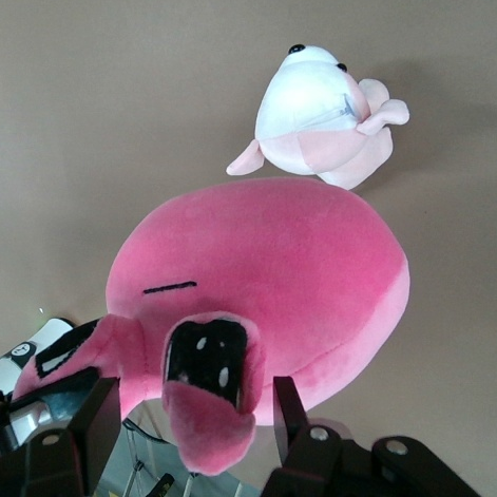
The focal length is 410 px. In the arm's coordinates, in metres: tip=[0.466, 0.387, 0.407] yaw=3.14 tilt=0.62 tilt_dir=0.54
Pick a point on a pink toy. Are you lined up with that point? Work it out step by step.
Pink toy: pixel (246, 283)
Going straight down, the gripper lands at: (195, 394)
Error right in the picture ≈ -0.003 m
Error up in the picture ≈ 0.026 m
Picture right, in the arm's axes = (cos(yaw), sin(yaw)) = (cos(3.14), sin(3.14)) = (-1.000, 0.002)
Picture up, in the arm's axes = (-sin(yaw), cos(yaw)) = (-0.002, -1.000)
Move = error right × picture right + error up × picture up = -0.003 × (-1.000, 0.002) + 0.026 × (-0.002, -1.000) = (0.003, -0.026) m
Target = tip + move = (0.466, 0.387) + (0.003, -0.026) = (0.469, 0.361) m
Length of the move = √(0.003² + (-0.026)²) = 0.026 m
Lined up (within 0.02 m)? 0.026 ≥ 0.02, so no
